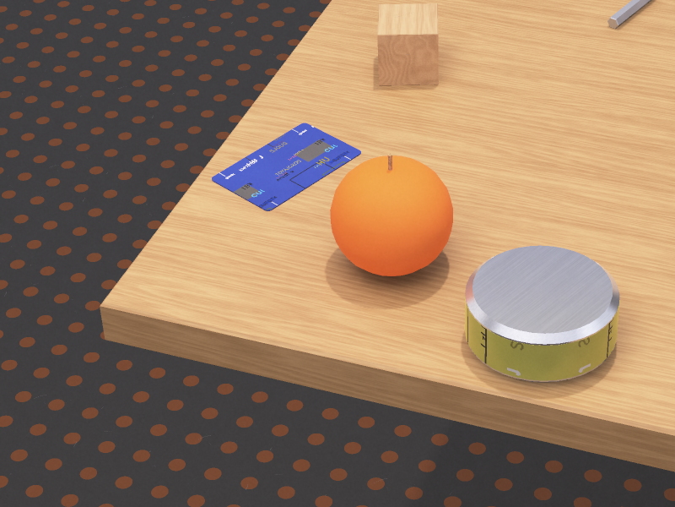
### Is the card at 286,166 more distant from the camera than 210 cm? Return a boolean.
false

### The block at 407,44 closer than 300 cm to the lens? Return a boolean.
true

### In this picture, how far from the camera is the can at 542,313 (cm)? Answer in a sentence.
The can at 542,313 lies at roughly 94.8 cm from the camera.

### So is pixel 391,28 further from the camera than 50 cm, would you say? Return a boolean.
true

### Could you work out the distance between pixel 61,386 and the block at 407,44 (cm)? Answer in a sentence.
The actual distance between pixel 61,386 and the block at 407,44 is close to 132.0 cm.

### Estimate how far from the lens pixel 276,194 is. Answer in cm. Answer in a sentence.
The camera is separated from pixel 276,194 by 110.4 cm.

### Pixel 551,297 or pixel 12,431: which one is farther away from the camera? Answer in a sentence.
Out of pixel 551,297 and pixel 12,431, the one further from the camera is pixel 12,431.

### Does the camera see pixel 574,52 at a greater distance than pixel 213,459? Return a boolean.
false

